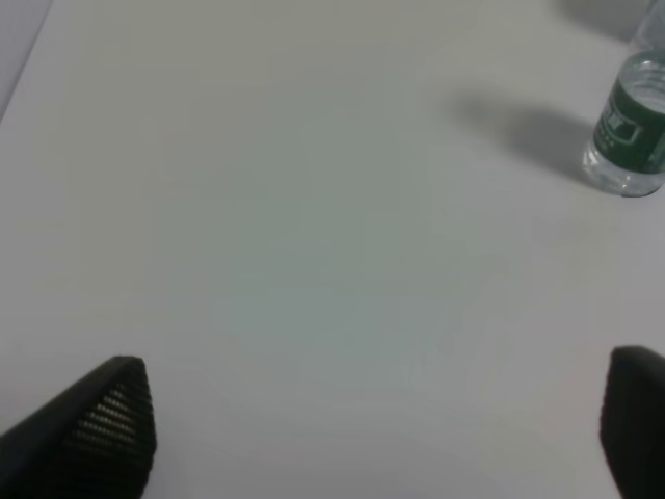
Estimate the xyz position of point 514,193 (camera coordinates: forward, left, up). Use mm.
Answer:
(441, -127, 36)

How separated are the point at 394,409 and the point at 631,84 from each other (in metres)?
0.24

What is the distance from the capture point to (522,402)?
0.35 m

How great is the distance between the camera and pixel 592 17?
56.8 centimetres

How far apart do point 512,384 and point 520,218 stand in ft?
0.40

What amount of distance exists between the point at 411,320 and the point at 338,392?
0.210ft

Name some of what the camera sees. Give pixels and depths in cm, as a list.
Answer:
- bottle (629, 125): 39.5 cm

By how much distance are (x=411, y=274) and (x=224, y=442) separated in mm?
152

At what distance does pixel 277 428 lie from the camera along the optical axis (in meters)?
0.34

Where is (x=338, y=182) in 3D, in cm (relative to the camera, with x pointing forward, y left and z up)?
(45.3, -0.5, 4.5)

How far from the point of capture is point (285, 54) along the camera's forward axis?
543 mm

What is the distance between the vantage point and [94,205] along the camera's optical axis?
1.457 ft

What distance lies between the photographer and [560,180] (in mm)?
447

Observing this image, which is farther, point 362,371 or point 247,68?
point 247,68

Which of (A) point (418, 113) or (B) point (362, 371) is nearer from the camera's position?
(B) point (362, 371)

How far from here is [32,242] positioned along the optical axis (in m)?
0.43

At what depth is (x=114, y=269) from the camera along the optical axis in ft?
1.35
